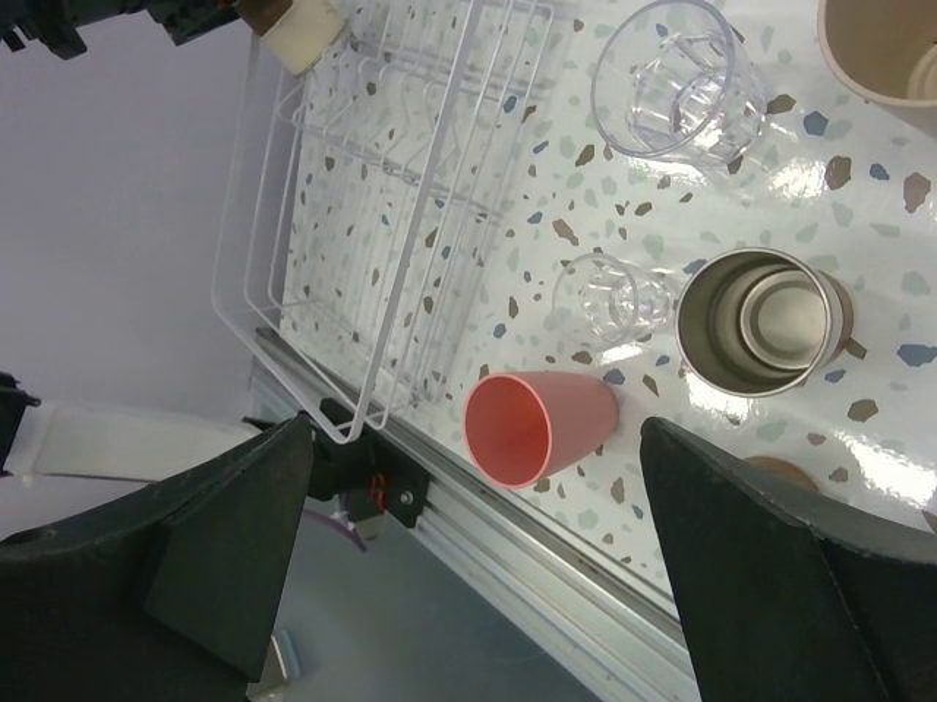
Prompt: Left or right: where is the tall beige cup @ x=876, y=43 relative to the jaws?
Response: To bring the tool in line with the tall beige cup @ x=876, y=43, nudge it right.

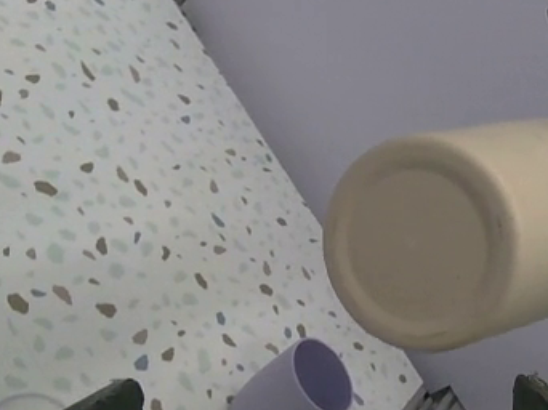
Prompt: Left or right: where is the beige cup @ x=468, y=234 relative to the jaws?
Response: To bring the tool in line with the beige cup @ x=468, y=234, nudge it right.

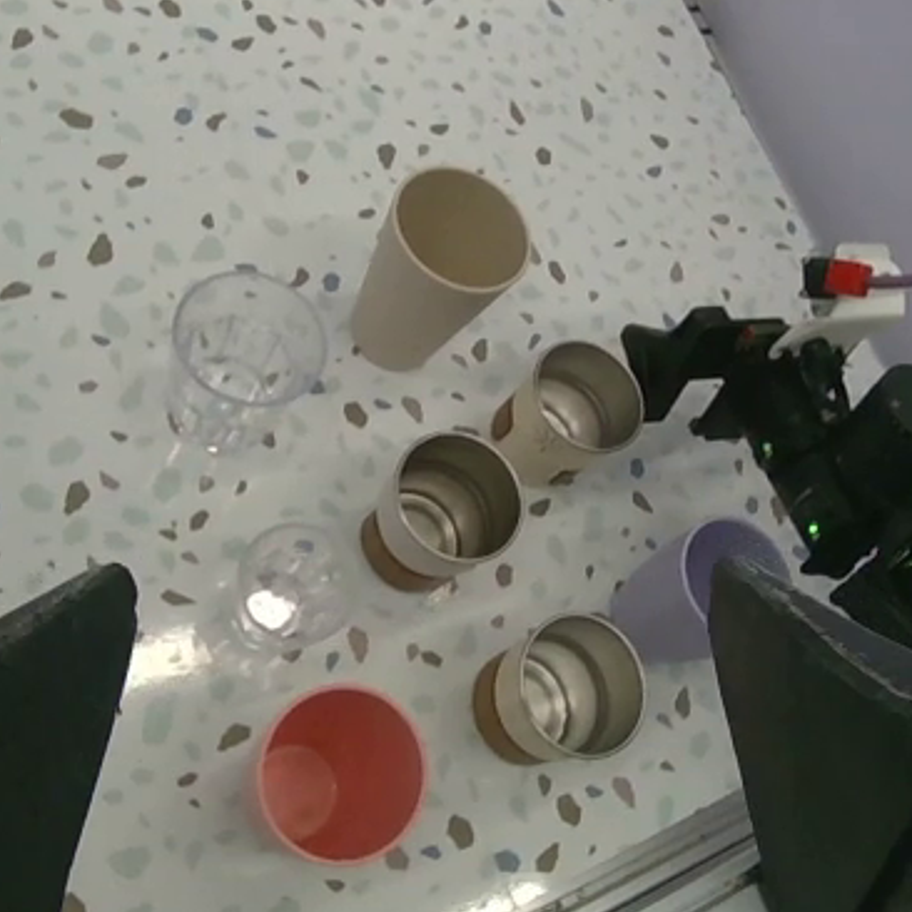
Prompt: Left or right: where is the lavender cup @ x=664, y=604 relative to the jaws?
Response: To bring the tool in line with the lavender cup @ x=664, y=604, nudge it right.

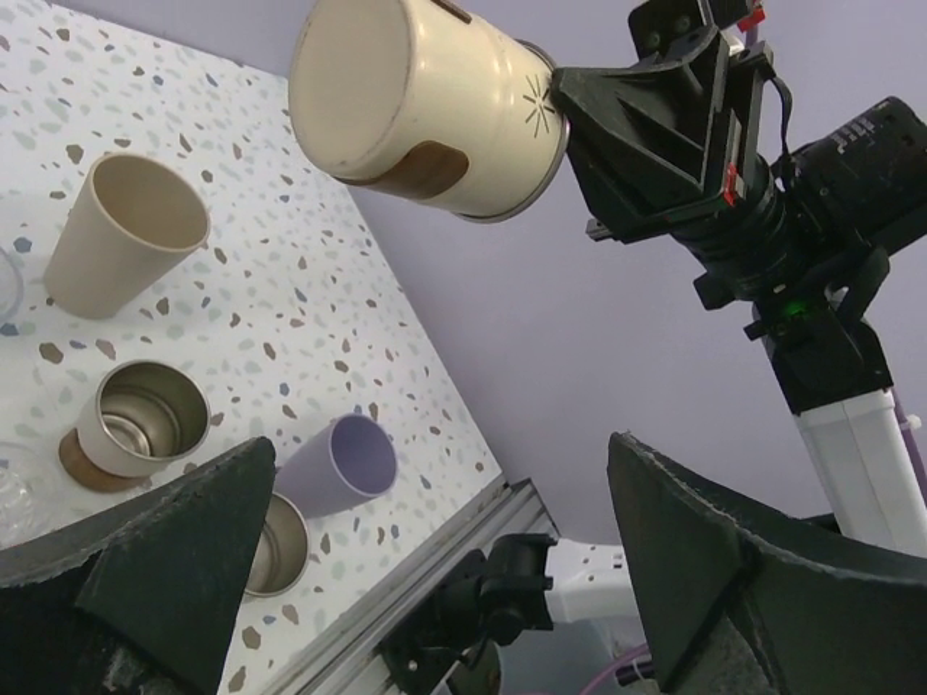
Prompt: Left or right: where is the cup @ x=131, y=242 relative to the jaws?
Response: To bring the tool in line with the cup @ x=131, y=242, nudge it left.

